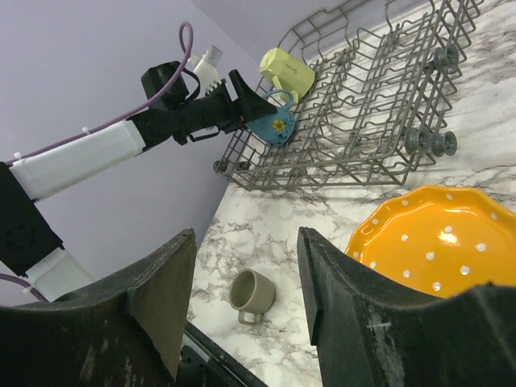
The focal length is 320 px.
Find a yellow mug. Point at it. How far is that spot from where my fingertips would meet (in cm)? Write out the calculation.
Where the fingertips would meet: at (248, 237), depth ~ 14.9 cm
Yellow mug: at (285, 72), depth ~ 70.0 cm
Forward = object depth - fingertip depth = 70.0 - 14.9 = 55.1 cm
Right of the fingertips ~ 6.2 cm
Down from the fingertips ~ -29.4 cm
Straight-line distance = sqrt(forward**2 + right**2 + down**2) = sqrt(55.1**2 + 6.2**2 + (-29.4)**2) = 62.8 cm
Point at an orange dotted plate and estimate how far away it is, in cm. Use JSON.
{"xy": [441, 241], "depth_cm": 31.4}
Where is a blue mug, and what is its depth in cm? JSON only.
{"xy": [275, 128], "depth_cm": 67.4}
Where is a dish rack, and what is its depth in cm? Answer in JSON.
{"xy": [372, 122], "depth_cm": 52.3}
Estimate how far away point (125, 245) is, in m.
0.741
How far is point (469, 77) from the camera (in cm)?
44.0
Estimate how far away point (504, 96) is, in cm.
39.0
